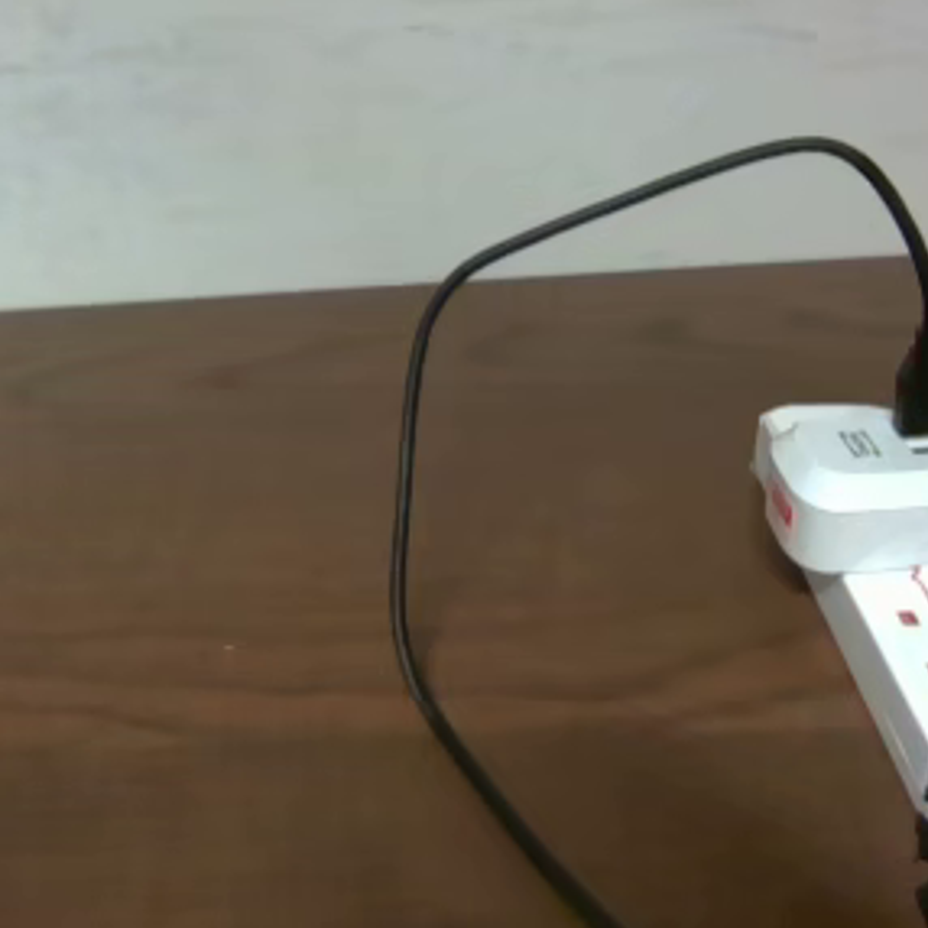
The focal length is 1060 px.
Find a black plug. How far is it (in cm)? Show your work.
Pixel: (926, 387)
Edges: (924, 329), (924, 433)
Size in the image = 433 - 329 = 104 px
Physical size ≈ 3.2 cm
Depth = focal length · physical size / size in the image = 1060 · 3.2 / 104 = 32.6 cm
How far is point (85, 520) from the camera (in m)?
0.433
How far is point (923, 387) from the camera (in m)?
0.325
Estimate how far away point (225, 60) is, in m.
0.552
